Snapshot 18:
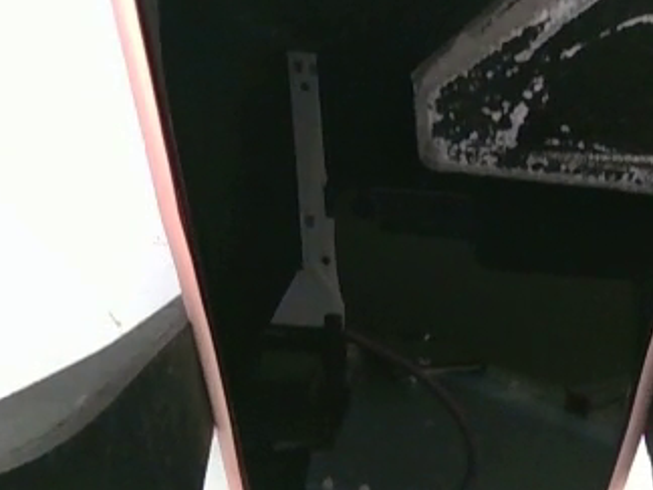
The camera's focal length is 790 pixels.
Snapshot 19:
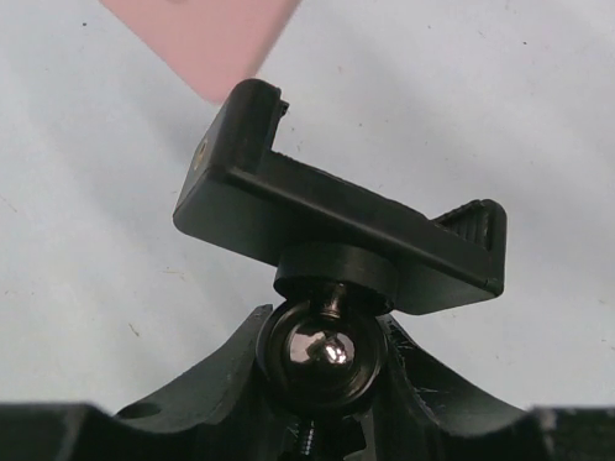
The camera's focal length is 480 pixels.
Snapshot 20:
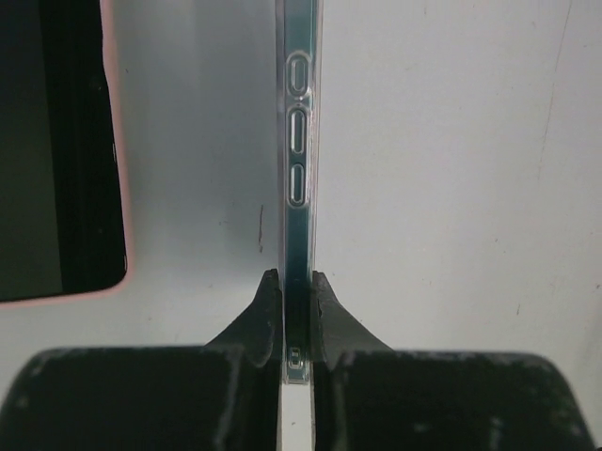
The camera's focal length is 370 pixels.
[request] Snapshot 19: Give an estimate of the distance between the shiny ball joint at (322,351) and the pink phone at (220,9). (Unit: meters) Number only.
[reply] 0.109
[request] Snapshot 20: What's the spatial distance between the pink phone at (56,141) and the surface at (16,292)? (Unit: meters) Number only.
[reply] 0.063
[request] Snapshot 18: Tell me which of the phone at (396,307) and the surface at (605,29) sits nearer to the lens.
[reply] surface at (605,29)
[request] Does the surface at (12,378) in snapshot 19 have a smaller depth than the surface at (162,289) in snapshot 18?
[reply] yes
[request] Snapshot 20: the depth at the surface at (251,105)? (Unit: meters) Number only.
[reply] 0.165
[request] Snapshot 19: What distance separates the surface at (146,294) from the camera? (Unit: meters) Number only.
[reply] 0.289
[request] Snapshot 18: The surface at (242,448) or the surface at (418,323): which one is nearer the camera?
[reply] surface at (418,323)
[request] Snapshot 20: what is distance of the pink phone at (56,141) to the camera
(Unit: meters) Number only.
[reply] 0.133
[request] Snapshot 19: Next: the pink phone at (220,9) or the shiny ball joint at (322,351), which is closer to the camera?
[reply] shiny ball joint
